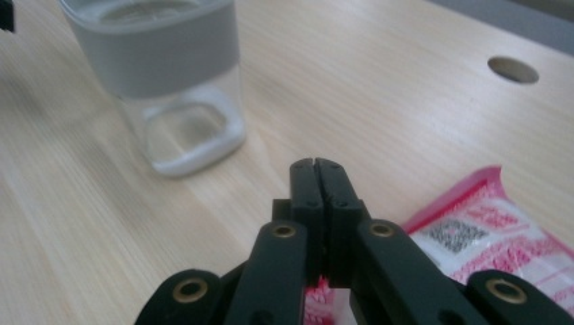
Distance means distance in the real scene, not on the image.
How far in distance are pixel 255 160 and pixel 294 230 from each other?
0.457 feet

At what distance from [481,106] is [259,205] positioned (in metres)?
0.22

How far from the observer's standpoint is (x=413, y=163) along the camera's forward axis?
21.5 cm

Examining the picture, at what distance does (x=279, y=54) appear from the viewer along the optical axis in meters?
0.29

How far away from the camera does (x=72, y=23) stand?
0.12 m

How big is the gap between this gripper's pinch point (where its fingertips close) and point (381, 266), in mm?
57

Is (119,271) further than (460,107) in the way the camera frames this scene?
No

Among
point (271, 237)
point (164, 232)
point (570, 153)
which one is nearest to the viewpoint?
point (271, 237)

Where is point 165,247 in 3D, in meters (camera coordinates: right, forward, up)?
(-0.068, 0.165, -0.048)

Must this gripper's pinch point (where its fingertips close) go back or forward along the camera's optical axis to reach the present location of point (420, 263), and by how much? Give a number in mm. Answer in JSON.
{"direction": "back", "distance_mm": 53}

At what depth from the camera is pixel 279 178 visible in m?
0.20

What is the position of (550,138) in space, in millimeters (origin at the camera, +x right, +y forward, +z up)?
(218, 241, 20)

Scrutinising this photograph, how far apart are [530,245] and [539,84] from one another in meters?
0.25

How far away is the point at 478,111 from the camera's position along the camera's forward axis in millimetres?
257

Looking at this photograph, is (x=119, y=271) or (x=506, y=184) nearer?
(x=119, y=271)

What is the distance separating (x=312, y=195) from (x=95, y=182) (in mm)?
168

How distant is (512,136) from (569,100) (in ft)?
0.31

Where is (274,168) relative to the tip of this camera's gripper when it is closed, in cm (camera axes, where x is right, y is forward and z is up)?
(-1.7, 9.2, 0.2)

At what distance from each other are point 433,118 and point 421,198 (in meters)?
0.09

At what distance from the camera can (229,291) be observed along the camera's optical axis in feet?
0.20

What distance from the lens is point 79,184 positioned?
0.19 meters

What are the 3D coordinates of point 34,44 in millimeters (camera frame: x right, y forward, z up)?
(-243, 282, 114)

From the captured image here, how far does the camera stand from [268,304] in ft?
0.16

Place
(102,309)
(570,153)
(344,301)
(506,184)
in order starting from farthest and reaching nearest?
(570,153)
(506,184)
(102,309)
(344,301)

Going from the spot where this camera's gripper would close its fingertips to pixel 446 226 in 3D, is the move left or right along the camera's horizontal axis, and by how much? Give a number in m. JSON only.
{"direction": "right", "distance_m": 0.065}

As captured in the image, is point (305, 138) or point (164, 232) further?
point (305, 138)

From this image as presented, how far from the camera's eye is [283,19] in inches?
13.42
